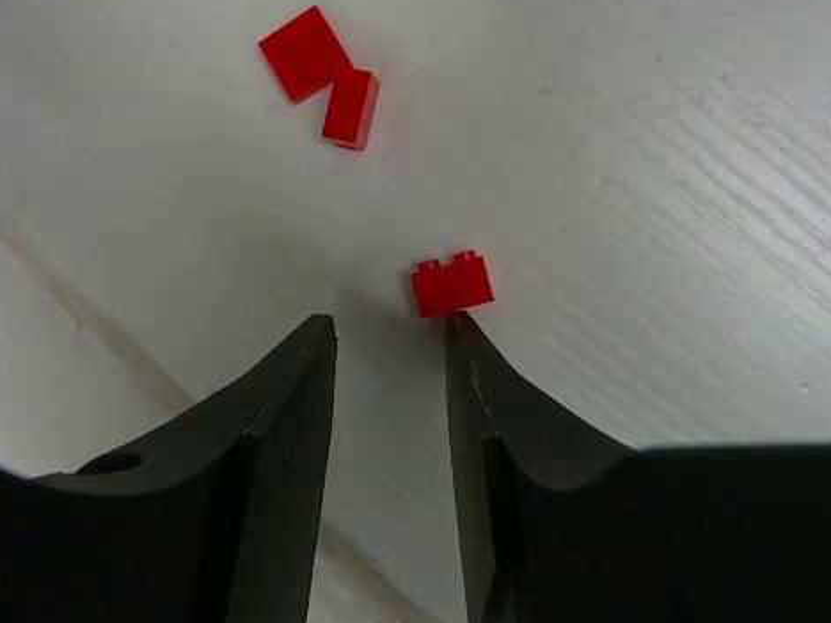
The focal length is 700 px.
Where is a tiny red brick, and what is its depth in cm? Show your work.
Position in the image: (306, 54)
Endpoints: (286, 24), (325, 86)
Span in pixels = sqrt((325 - 286)^2 + (86 - 24)^2) = 73 px
Real span ≈ 1.7 cm
Depth = focal length * real span / span in pixels = 700 * 1.7 / 73 = 16.3 cm
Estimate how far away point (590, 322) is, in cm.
14.9
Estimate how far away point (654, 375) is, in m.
0.147
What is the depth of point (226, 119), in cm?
16.0
